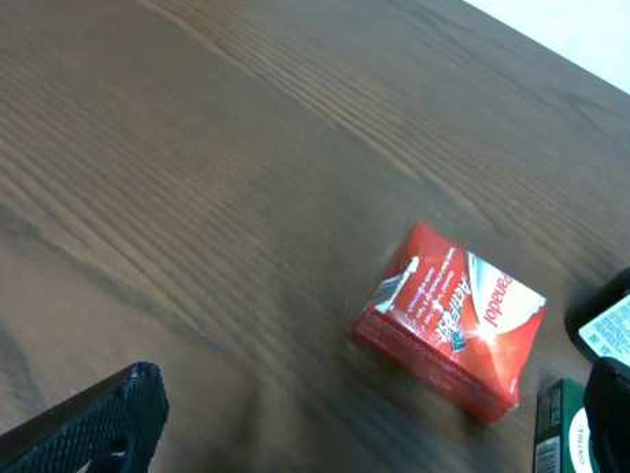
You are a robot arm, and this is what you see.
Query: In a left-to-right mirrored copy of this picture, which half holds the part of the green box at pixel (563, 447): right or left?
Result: left
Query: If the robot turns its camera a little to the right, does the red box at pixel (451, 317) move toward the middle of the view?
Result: yes
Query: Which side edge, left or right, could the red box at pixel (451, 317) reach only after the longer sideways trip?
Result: left
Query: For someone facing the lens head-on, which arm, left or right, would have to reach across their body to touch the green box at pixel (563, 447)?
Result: right
